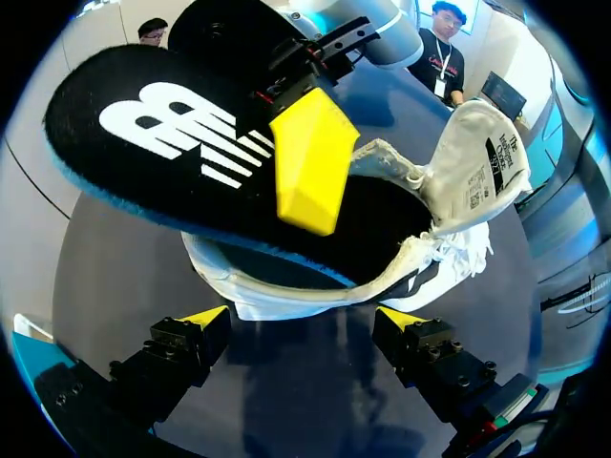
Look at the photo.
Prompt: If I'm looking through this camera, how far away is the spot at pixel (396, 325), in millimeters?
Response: 83 mm.

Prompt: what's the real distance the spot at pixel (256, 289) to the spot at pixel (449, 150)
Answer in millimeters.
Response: 144 mm.

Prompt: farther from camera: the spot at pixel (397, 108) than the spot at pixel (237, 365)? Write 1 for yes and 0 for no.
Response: 1

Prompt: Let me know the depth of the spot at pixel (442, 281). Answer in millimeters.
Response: 139 mm.

